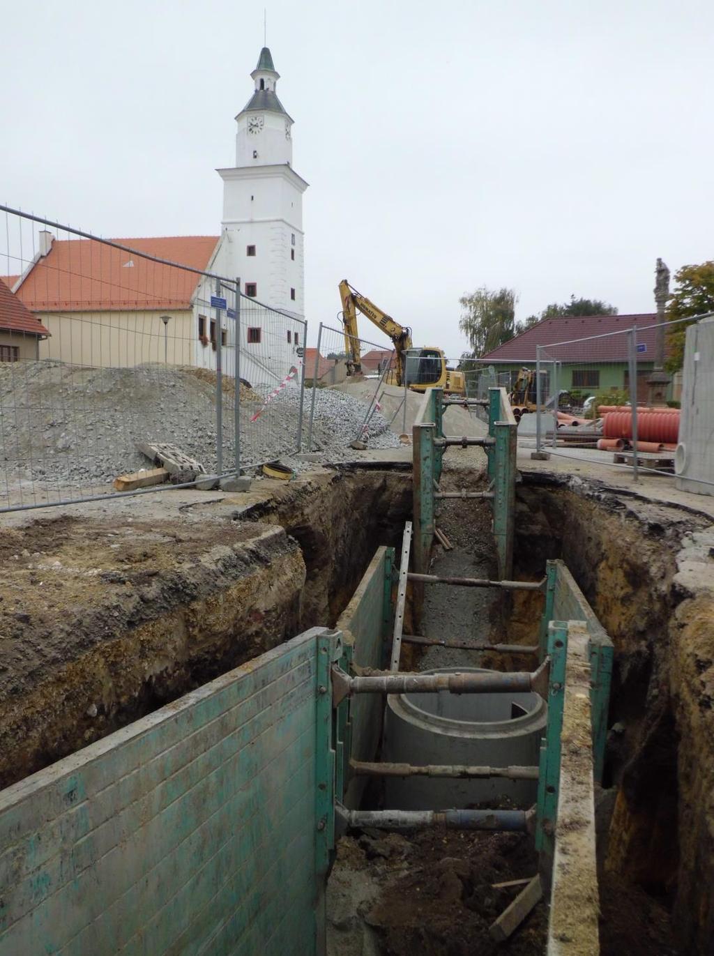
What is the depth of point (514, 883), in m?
3.861
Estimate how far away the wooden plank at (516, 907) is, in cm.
358.0
